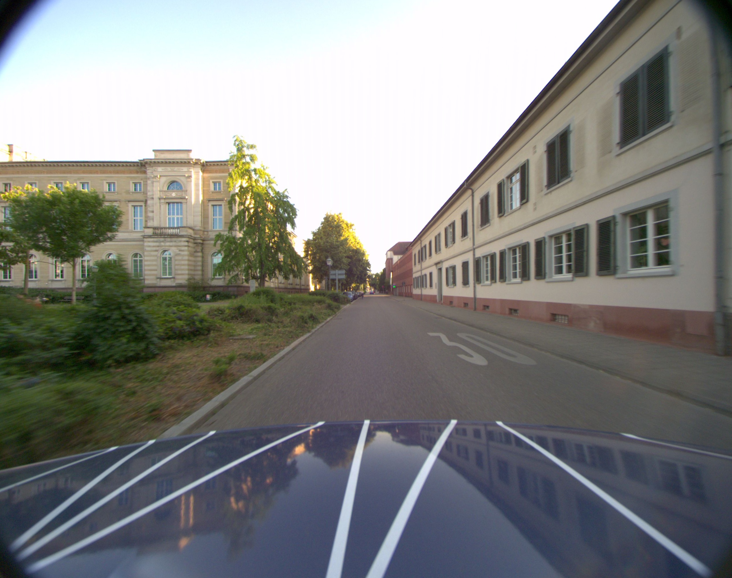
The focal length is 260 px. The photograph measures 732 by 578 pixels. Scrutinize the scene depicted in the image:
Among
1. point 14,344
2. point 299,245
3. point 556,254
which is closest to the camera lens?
point 14,344

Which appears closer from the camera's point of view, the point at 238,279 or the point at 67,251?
the point at 67,251

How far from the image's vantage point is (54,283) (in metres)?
33.1

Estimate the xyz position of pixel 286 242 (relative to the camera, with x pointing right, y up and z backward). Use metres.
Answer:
(-8.68, 5.31, -27.56)

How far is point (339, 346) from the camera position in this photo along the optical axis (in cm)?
772

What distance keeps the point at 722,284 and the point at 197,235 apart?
40334 mm

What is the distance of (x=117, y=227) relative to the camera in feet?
50.4

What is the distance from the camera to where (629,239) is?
6808mm

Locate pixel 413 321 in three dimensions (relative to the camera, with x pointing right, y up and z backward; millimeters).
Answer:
(2405, -1536, -13537)

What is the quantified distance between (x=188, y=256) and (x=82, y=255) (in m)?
18.4

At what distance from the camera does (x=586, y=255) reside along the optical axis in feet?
25.8

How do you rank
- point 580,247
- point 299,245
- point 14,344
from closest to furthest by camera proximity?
point 14,344, point 580,247, point 299,245

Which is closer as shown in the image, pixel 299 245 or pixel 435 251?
pixel 435 251

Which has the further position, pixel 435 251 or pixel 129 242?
pixel 129 242

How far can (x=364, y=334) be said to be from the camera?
31.6 feet

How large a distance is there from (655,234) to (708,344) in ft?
13.9

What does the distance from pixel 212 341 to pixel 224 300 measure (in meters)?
25.1

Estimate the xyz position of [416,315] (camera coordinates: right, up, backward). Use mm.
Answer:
(3154, -1534, -16394)

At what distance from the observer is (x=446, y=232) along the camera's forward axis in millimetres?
22143

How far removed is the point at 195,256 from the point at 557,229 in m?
37.1

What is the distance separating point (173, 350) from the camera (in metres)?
5.96

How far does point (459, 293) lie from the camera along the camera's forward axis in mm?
19323

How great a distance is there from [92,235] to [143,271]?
22.6m
